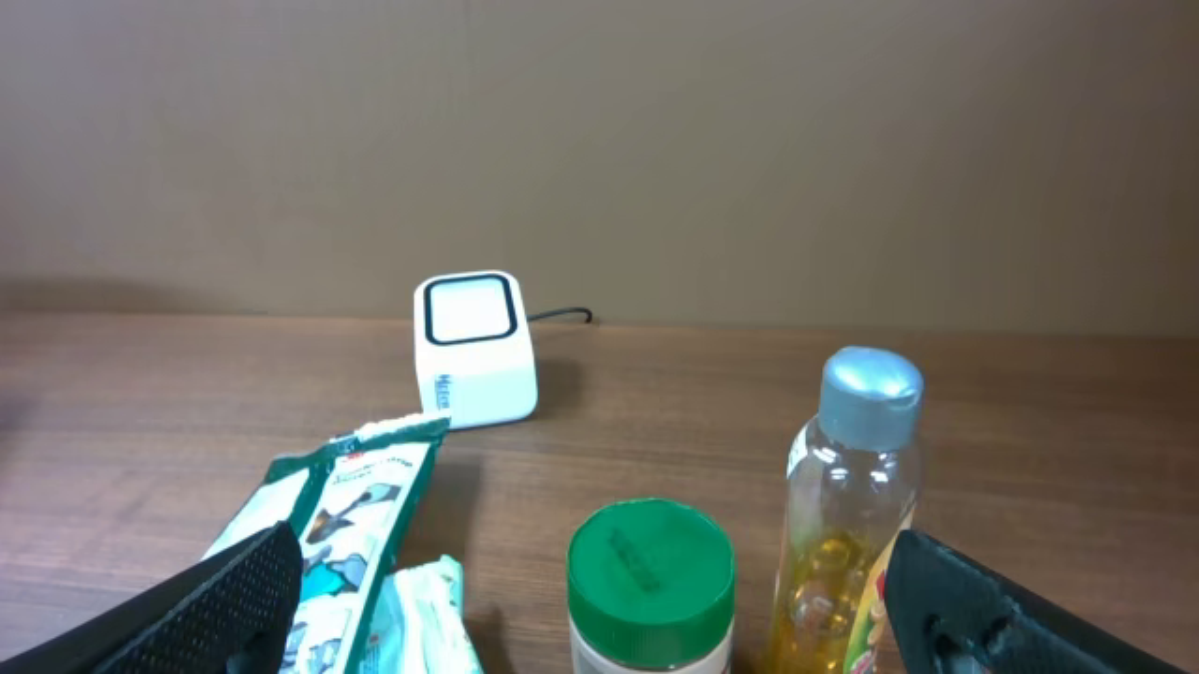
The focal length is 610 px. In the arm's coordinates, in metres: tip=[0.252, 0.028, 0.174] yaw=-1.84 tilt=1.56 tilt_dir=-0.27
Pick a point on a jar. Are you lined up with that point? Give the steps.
Jar: pixel (647, 581)
Going straight down, the gripper lands: below the image
Offset right in the image: about 0.015 m
Offset up in the image: about 0.091 m
Image right, in the arm's axes = (cos(yaw), sin(yaw)) = (cos(-1.84), sin(-1.84)) = (-0.266, -0.964)
Image up, in the arm's axes = (-sin(yaw), cos(yaw)) = (0.964, -0.266)
Move = offset right * image right + offset up * image up = 0.015 * (-0.266, -0.964) + 0.091 * (0.964, -0.266) = (0.084, -0.039) m
New position = tip + move = (0.252, 0.028) + (0.084, -0.039) = (0.336, -0.011) m
Distance to move = sqrt(0.084^2 + (-0.039)^2) = 0.093 m
Lined up (within 0.02 m)? 0.093 >= 0.02, so no
